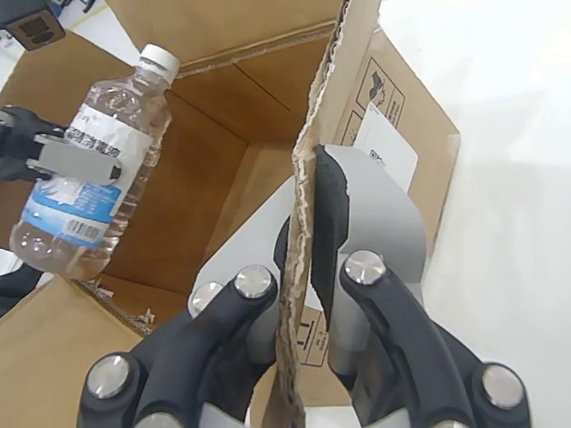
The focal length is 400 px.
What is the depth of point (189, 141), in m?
0.441
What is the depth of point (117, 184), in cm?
28.4
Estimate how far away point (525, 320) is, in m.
0.268
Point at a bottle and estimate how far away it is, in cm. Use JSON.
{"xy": [71, 227], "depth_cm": 26.9}
